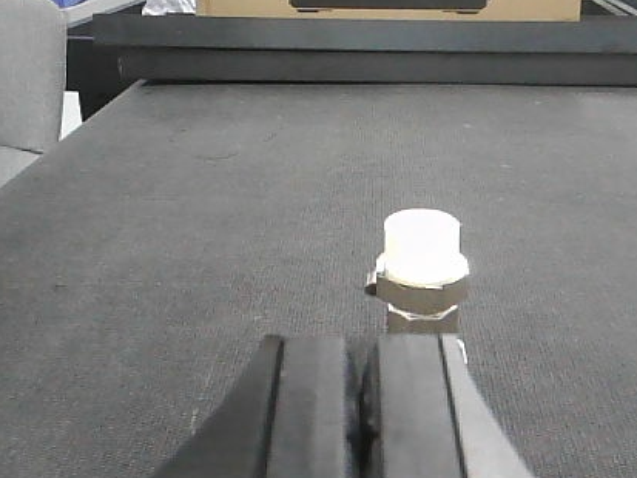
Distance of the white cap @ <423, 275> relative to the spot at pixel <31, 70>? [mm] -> ~910 mm
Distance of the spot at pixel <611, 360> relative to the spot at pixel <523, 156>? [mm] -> ~302 mm
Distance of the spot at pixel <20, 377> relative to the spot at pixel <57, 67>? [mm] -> ~787 mm
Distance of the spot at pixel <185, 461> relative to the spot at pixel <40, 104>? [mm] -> ~1079 mm
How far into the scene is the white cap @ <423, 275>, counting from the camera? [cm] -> I'd say 31.2 cm.
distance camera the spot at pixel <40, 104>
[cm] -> I'd say 107.1 cm.
